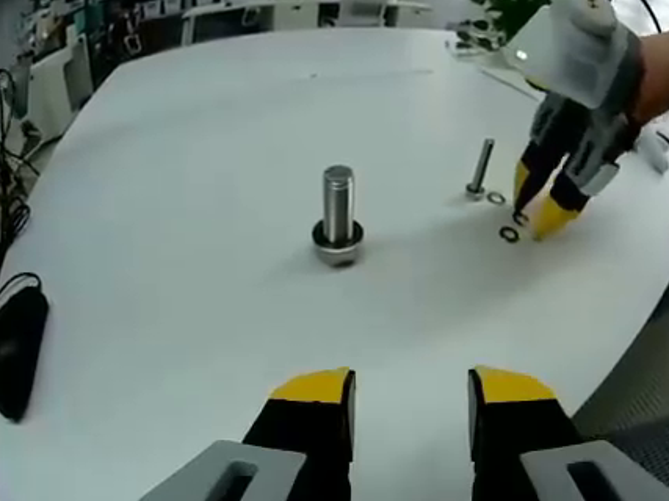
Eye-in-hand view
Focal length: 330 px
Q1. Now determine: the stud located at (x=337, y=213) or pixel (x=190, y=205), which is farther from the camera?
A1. pixel (x=190, y=205)

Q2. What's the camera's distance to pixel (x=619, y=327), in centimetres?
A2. 17.7

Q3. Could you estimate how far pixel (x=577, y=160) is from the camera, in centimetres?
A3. 18.5

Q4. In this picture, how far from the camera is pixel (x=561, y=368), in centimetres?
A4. 16.6

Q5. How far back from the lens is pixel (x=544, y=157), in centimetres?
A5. 22.7

